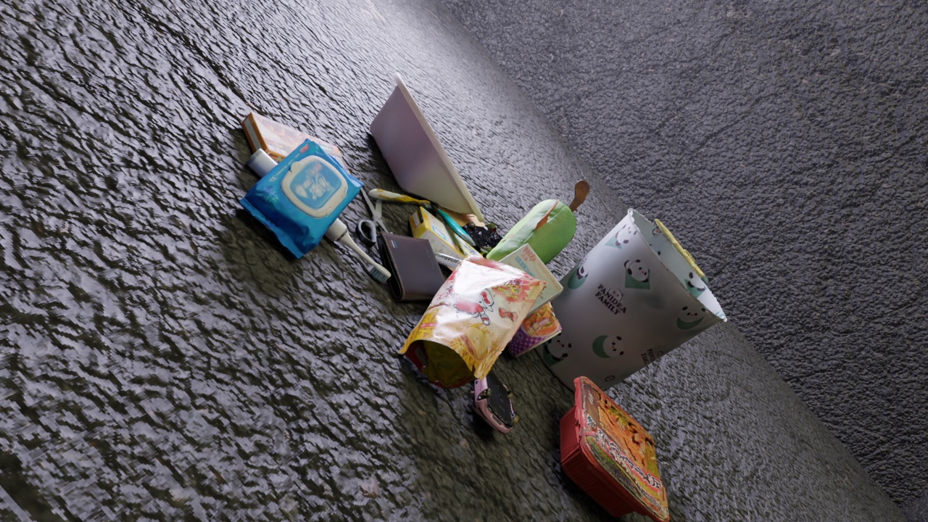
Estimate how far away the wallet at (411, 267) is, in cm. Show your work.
Opposite edges: (411, 237), (411, 302)
Actual size ≈ 8.8 cm
Size in pixels = 302 − 237 = 65 px
Focal length ≈ 670 px
Distance from the camera = focal length × actual size ÷ size in pixels = 670 × 8.8 ÷ 65 = 90.7 cm
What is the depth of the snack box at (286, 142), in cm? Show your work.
Opposite edges: (241, 125), (347, 168)
Actual size ≈ 15.3 cm
Size in pixels = √((347 − 241)² + (168 − 125)²) = 114 px
Distance from the camera = focal length × actual size ÷ size in pixels = 670 × 15.3 ÷ 114 = 89.9 cm
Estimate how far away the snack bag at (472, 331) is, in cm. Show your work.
Opposite edges: (507, 264), (430, 382)
Actual size ≈ 17.4 cm
Size in pixels = √((507 − 430)² + (382 − 264)²) = 141 px
Distance from the camera = focal length × actual size ÷ size in pixels = 670 × 17.4 ÷ 141 = 82.7 cm
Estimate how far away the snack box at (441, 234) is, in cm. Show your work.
Opposite edges: (421, 207), (480, 257)
Actual size ≈ 12.0 cm
Size in pixels = √((480 − 421)² + (257 − 207)²) = 77 px
Distance from the camera = focal length × actual size ÷ size in pixels = 670 × 12.0 ÷ 77 = 104.4 cm
